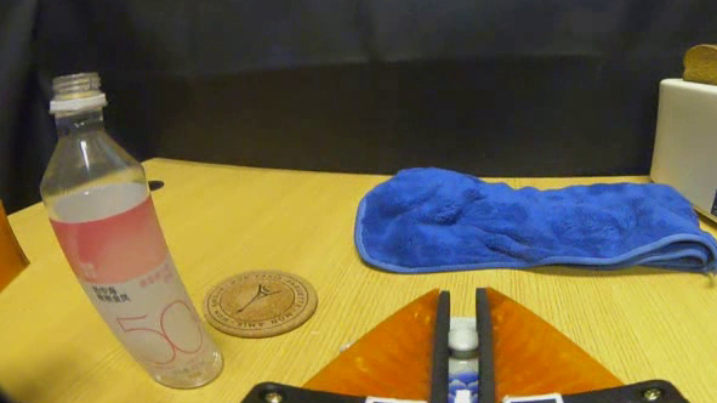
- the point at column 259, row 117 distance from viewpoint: 56 centimetres
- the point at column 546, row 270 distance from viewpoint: 27 centimetres
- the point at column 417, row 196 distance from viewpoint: 36 centimetres
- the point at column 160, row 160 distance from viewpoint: 67 centimetres
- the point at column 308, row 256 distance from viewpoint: 34 centimetres
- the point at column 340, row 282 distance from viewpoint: 30 centimetres
